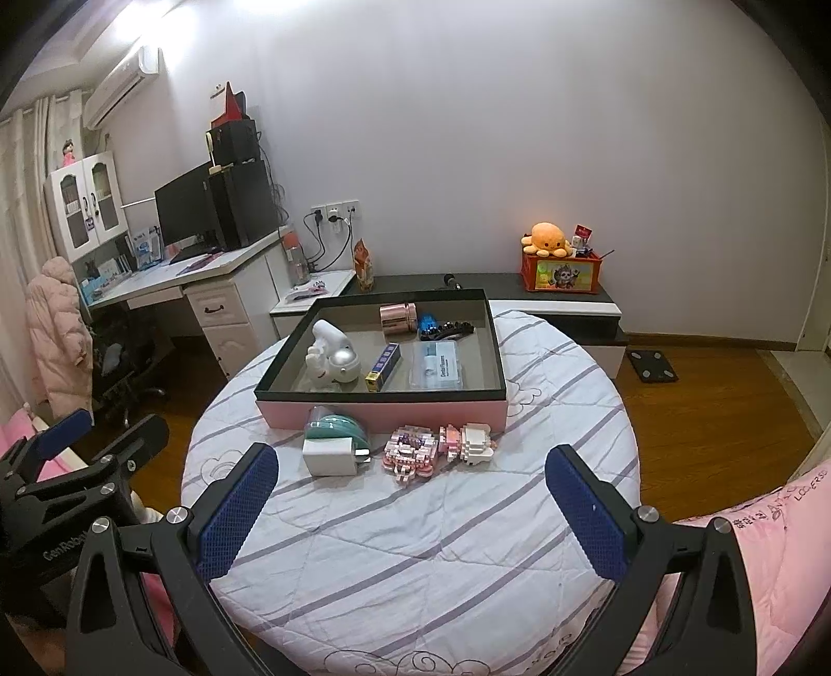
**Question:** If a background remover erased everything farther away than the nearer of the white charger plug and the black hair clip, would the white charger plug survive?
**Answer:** yes

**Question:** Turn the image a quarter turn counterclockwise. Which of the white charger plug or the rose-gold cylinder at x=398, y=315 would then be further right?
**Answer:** the white charger plug

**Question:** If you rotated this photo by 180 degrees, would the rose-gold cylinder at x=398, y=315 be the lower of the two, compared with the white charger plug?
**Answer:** yes

